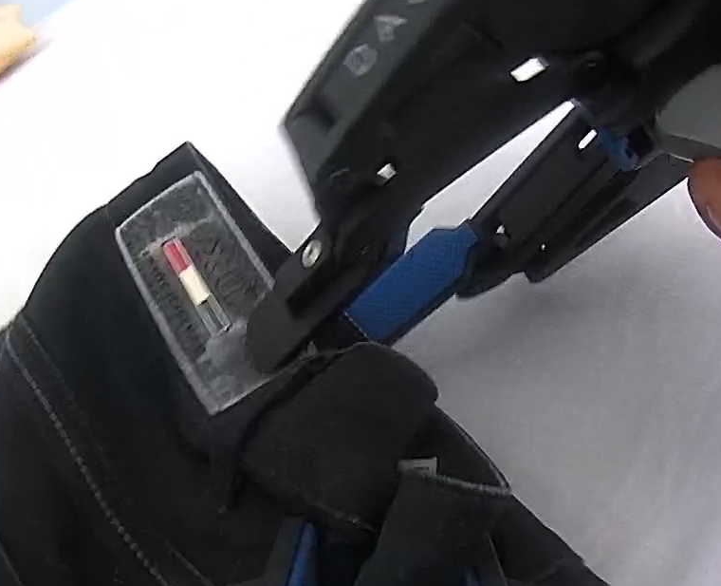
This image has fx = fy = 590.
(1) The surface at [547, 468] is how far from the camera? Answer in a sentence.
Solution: It's about 6.9 inches away.
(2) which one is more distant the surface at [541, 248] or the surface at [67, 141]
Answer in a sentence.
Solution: The surface at [67, 141] is deeper.
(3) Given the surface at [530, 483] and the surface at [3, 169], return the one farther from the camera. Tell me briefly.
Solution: The surface at [3, 169], I'd say.
